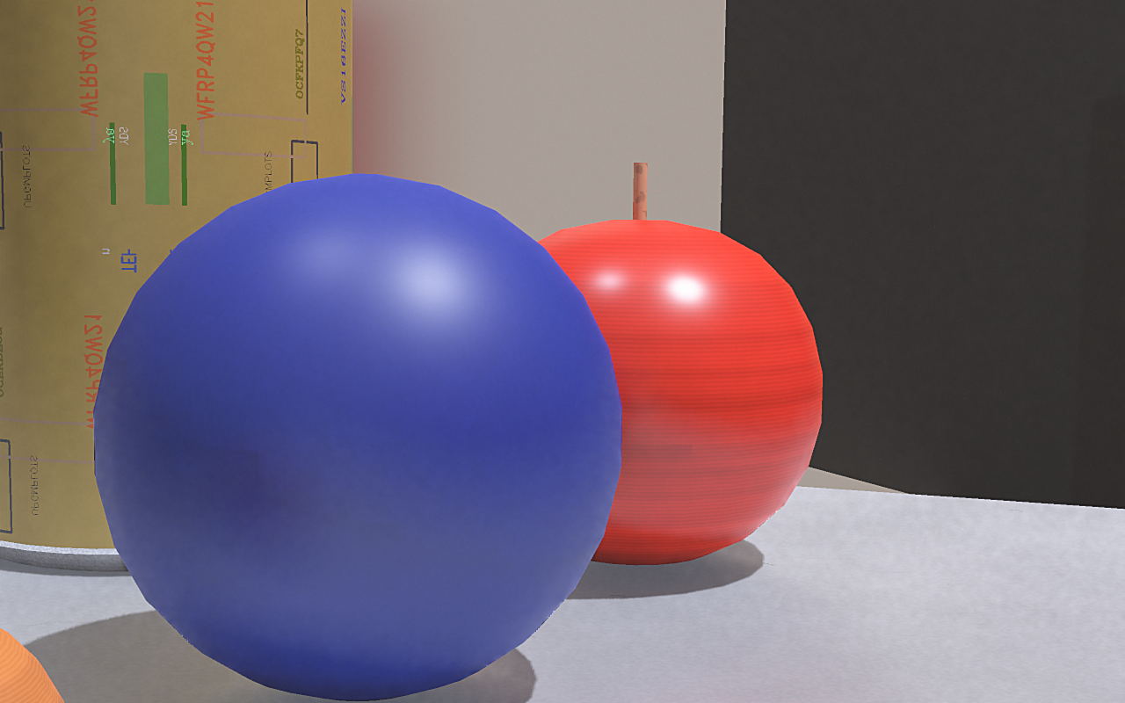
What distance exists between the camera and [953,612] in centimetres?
21.6

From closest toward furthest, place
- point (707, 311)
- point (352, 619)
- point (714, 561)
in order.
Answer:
point (352, 619) < point (707, 311) < point (714, 561)

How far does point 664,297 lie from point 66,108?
103mm

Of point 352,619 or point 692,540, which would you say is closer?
point 352,619

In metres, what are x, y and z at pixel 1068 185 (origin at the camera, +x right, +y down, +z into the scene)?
(1.501, -0.492, 4.025)

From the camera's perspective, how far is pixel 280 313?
0.15m

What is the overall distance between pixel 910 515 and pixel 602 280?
106 mm

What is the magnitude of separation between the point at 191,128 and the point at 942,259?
4.48 m

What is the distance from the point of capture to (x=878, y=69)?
4.75m

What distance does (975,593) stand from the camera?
228mm

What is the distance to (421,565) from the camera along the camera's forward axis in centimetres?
14.7

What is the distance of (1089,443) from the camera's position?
3.99 metres

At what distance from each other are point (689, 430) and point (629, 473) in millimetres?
12

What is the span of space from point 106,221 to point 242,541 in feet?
0.32

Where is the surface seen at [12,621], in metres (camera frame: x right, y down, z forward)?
(-0.083, 0.041, 0.205)

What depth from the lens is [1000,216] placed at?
4.27 meters

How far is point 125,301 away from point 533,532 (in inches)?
4.11

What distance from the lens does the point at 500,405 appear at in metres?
0.15

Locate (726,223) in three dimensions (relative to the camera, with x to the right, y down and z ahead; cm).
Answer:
(67.7, -52.8, 560.2)

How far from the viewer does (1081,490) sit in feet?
13.19

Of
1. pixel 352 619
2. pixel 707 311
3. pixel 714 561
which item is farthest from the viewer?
pixel 714 561

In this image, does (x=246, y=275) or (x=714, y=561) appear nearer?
(x=246, y=275)

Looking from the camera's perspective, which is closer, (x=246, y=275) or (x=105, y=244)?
(x=246, y=275)
